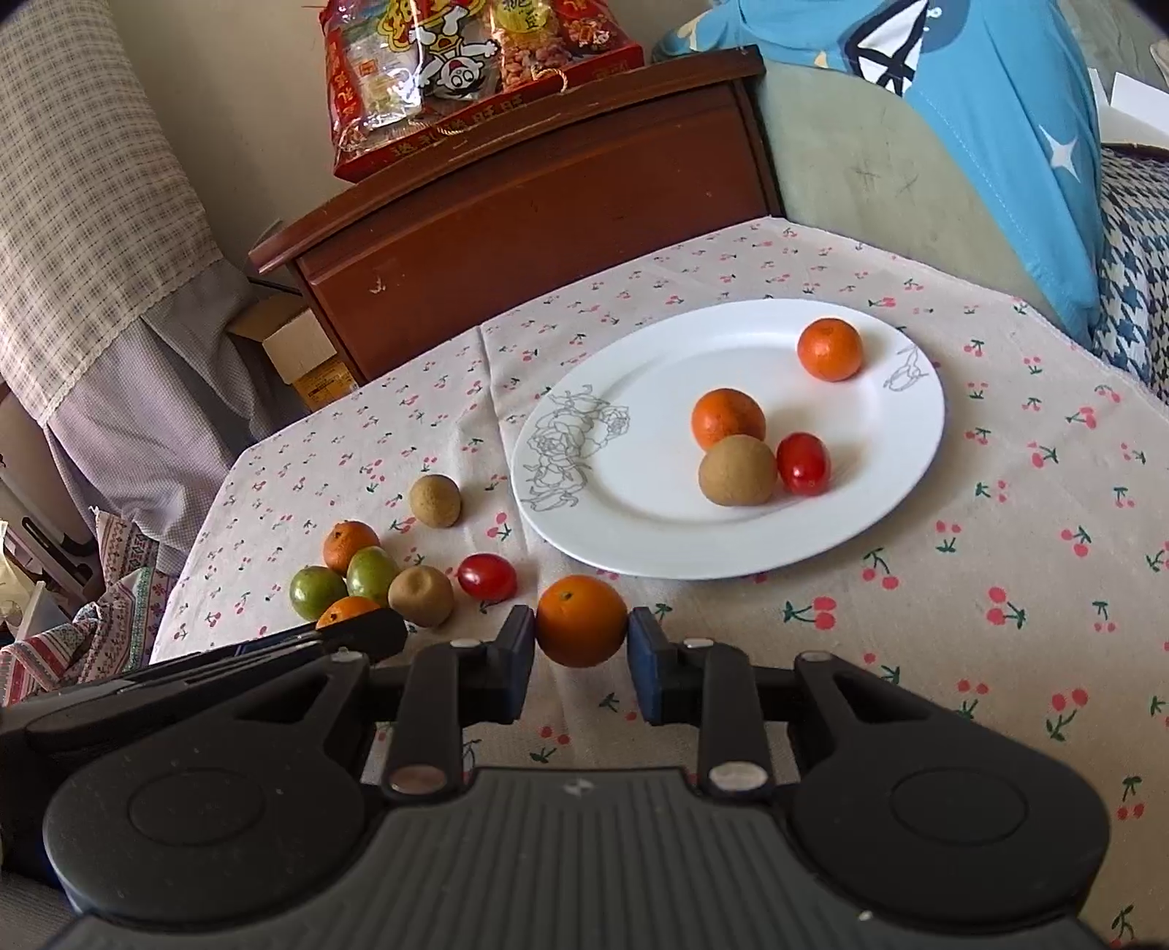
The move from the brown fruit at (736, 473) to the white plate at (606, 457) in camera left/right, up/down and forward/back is 44 millimeters left, 10 millimeters up and 68 millimeters forward.
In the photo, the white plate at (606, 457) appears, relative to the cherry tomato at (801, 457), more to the left.
